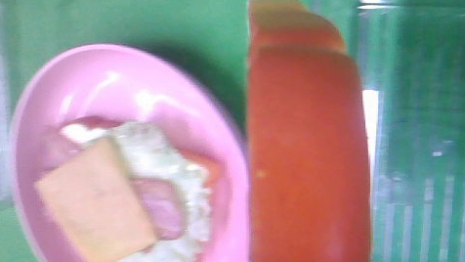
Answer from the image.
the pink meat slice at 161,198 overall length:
1.8 inches.
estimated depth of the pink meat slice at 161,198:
13.1 inches.
